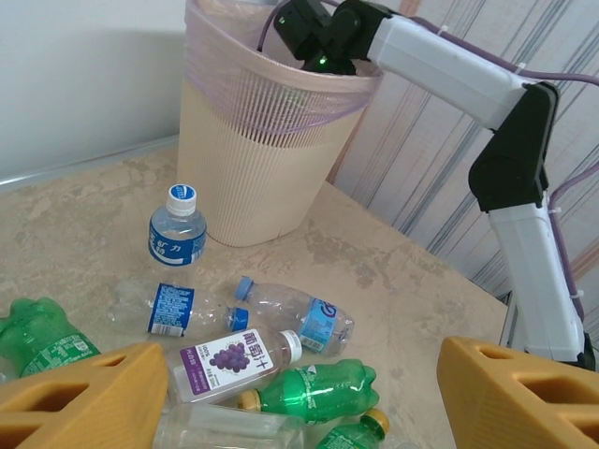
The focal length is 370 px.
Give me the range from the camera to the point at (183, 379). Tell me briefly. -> Roughly 36.8 cm from the viewpoint.
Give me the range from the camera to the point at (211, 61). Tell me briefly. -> Roughly 43.7 cm from the viewpoint.
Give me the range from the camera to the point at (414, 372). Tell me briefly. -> Roughly 51.6 cm from the viewpoint.
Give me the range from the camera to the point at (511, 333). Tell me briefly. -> Roughly 65.0 cm from the viewpoint.
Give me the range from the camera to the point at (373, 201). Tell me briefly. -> Roughly 87.1 cm from the viewpoint.
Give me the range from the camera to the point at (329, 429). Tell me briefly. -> Roughly 41.0 cm from the viewpoint.
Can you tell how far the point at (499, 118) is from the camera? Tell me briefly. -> Around 39.2 cm.
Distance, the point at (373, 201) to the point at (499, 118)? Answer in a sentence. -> My estimate is 48.5 cm.
